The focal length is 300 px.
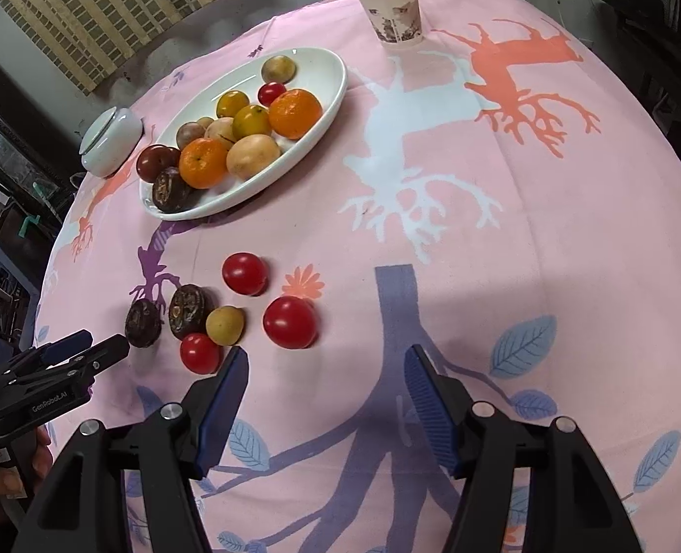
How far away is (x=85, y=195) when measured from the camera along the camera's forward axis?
42.2 centimetres

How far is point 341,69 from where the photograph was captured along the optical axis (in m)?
0.232

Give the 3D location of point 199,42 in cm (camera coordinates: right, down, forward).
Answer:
(-49.1, -83.2, 74.3)

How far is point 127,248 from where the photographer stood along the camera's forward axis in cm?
29.5

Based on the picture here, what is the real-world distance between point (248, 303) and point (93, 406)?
24.5 centimetres

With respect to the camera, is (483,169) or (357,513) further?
(483,169)

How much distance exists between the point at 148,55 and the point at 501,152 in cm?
124.0

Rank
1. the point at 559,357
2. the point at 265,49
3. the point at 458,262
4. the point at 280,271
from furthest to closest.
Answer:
the point at 265,49
the point at 280,271
the point at 458,262
the point at 559,357

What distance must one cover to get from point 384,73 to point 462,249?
0.686ft

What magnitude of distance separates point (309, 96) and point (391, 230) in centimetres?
13.5

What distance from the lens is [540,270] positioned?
5.85 inches

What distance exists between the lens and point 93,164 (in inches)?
14.65

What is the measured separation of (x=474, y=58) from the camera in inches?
8.65

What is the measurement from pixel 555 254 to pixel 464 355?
8.3cm

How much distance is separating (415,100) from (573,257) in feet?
0.595

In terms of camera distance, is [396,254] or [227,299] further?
[227,299]

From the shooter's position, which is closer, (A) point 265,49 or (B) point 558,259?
(B) point 558,259

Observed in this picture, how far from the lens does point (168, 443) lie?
0.189 ft

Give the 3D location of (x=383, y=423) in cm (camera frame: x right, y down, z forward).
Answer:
(2.4, 8.1, 15.3)

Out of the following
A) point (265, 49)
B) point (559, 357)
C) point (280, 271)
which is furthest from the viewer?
point (265, 49)

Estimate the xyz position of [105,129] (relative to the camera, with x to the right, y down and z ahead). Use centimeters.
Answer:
(-39.8, -25.2, 35.3)

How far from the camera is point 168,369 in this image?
0.213 m

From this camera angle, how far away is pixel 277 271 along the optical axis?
0.694 feet
